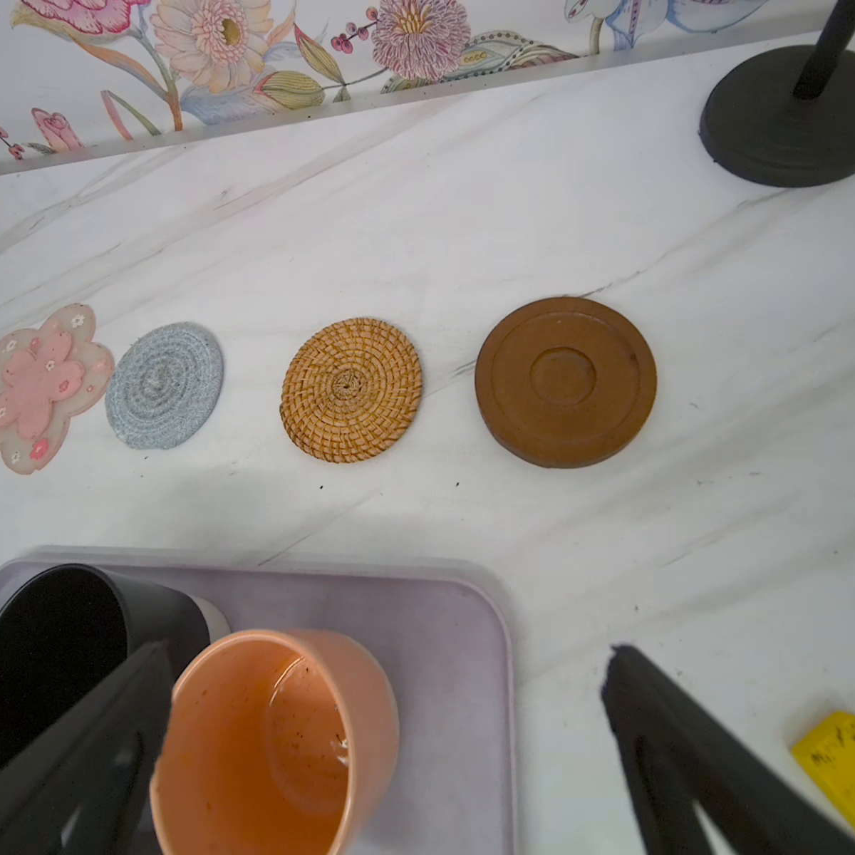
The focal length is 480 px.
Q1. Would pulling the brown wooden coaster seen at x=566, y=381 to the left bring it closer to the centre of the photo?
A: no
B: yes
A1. B

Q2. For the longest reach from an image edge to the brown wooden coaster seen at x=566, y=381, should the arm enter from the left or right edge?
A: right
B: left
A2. B

